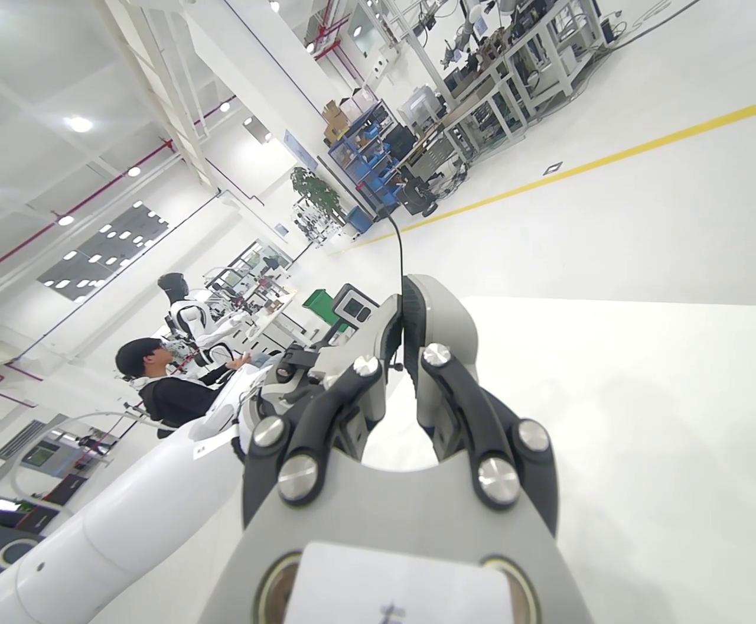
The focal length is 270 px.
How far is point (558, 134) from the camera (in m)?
2.57
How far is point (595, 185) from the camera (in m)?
1.68
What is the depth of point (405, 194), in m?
3.88
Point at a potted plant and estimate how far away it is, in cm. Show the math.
Position in the image: (305, 182)
Edge pixels: (292, 172), (339, 210)
Apparent size = √((339 - 292)² + (210 - 172)²) = 60 px
Actual size ≈ 115.9 cm
Depth = focal length · actual size / apparent size = 270 · 115.9 / 60 = 521.5 cm
